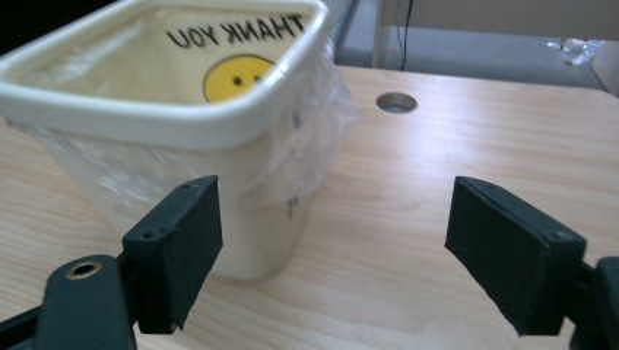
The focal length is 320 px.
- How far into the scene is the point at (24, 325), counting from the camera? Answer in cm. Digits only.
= 5.6
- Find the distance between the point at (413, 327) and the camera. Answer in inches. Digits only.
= 7.9
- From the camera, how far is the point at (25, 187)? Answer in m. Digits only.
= 0.314
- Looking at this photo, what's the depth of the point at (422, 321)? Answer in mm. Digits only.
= 203
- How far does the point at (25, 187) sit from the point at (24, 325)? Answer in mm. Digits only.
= 347
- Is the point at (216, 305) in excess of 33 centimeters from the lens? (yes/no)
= no
